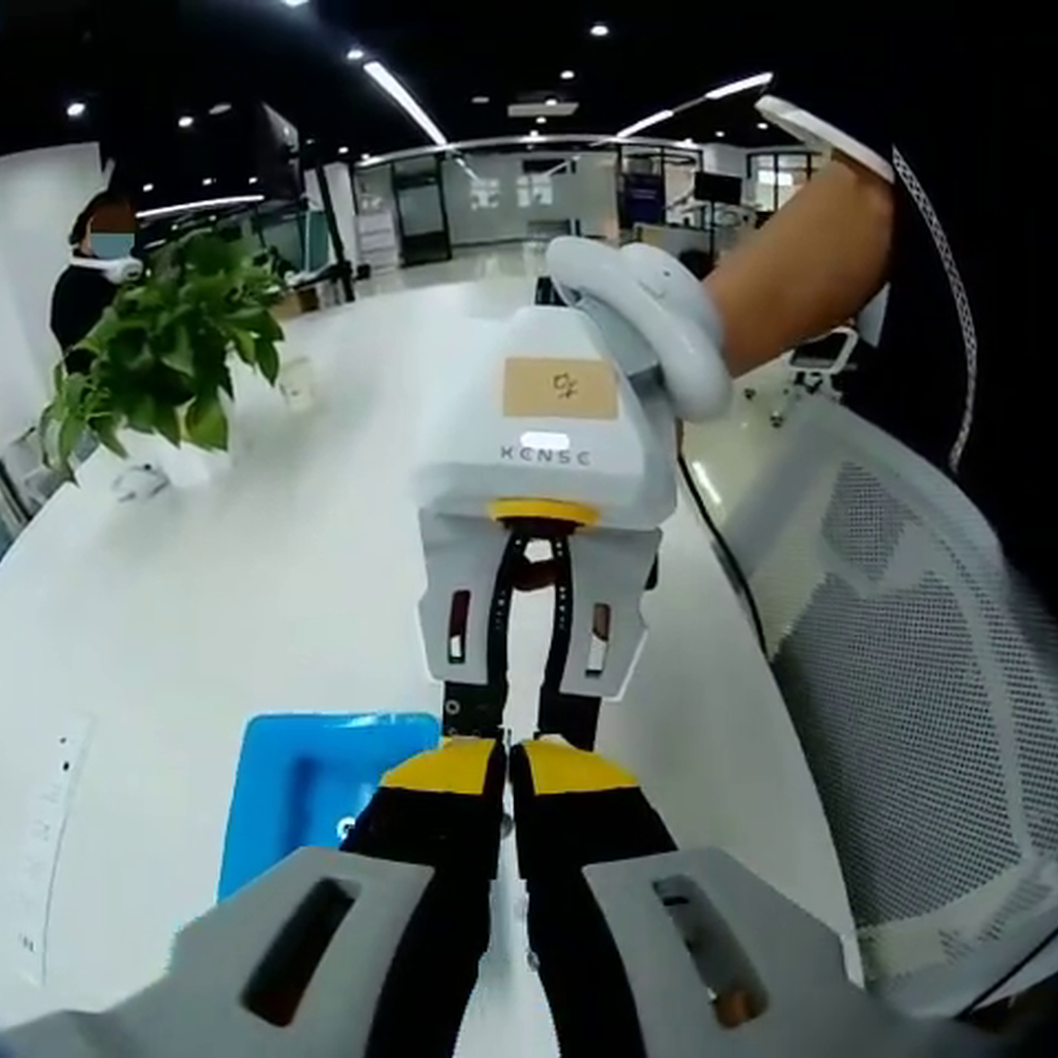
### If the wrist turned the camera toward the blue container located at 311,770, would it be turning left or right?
left

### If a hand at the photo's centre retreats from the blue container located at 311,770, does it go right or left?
right

